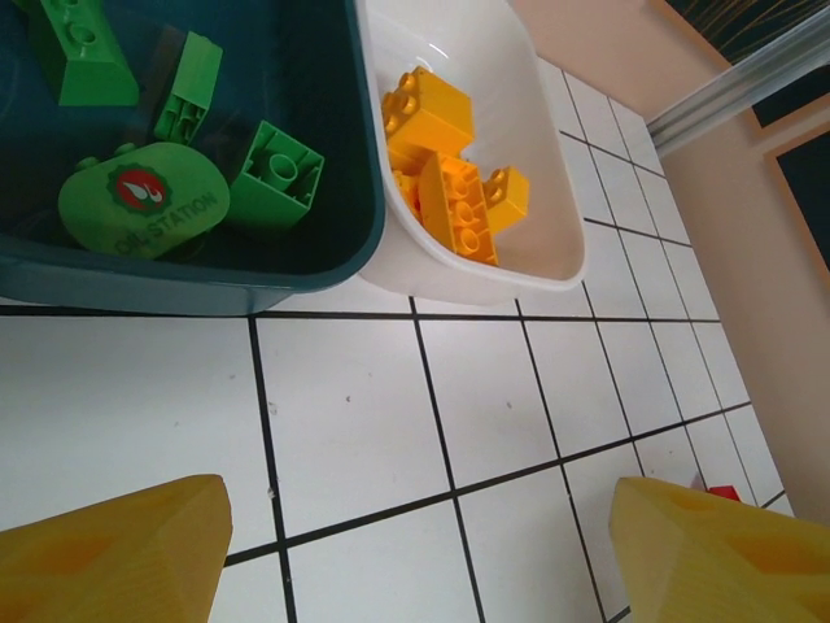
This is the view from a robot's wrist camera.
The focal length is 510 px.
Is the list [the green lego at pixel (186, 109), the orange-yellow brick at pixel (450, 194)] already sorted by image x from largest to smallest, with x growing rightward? no
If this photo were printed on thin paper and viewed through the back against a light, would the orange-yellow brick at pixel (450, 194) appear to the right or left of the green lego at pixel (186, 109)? left
